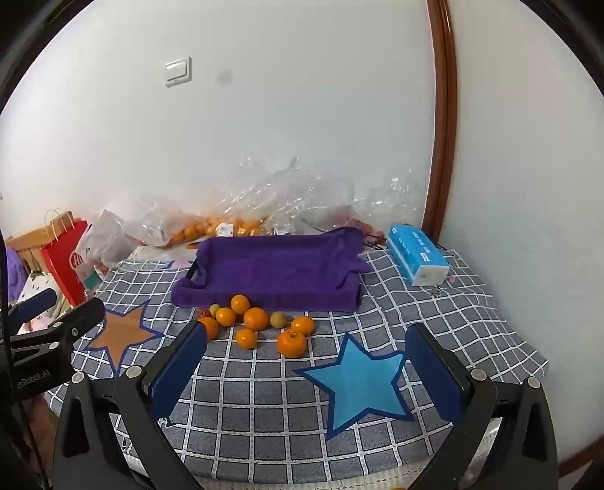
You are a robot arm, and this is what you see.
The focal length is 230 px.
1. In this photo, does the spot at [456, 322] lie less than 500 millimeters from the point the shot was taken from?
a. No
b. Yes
b.
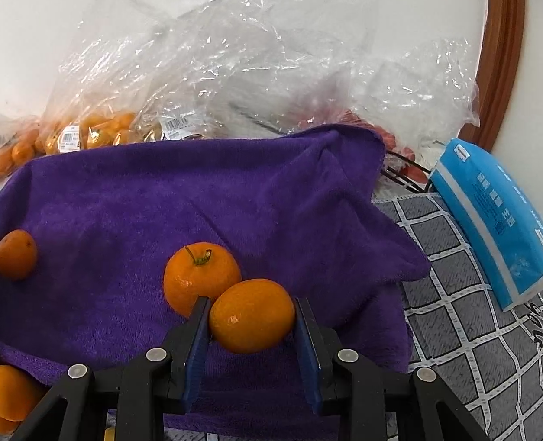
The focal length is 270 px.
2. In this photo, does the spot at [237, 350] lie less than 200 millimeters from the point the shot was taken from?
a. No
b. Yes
b.
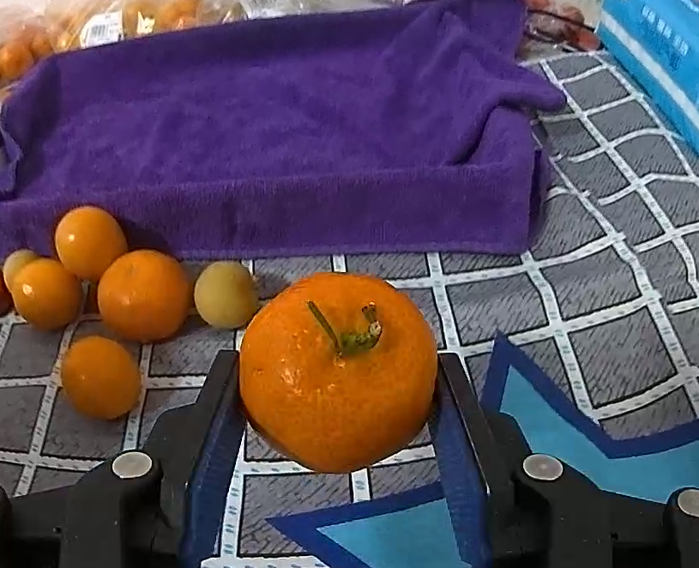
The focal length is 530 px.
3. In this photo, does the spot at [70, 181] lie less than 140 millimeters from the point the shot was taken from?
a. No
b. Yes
a.
